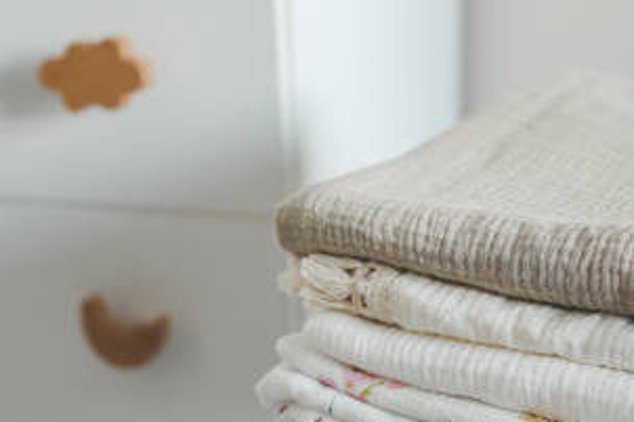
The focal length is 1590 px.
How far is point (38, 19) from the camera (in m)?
0.89
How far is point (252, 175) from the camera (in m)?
0.90
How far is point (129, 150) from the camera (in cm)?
91.8
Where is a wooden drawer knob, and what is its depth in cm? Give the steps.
Pixel: (95, 74)
Opposite edges: (40, 78), (150, 70)
Apparent size = sqrt((150 - 40)^2 + (78 - 70)^2) = 110 px
Actual size ≈ 6.1 cm
Distance from the camera = focal length * actual size / apparent size = 1590 * 6.1 / 110 = 88.2 cm
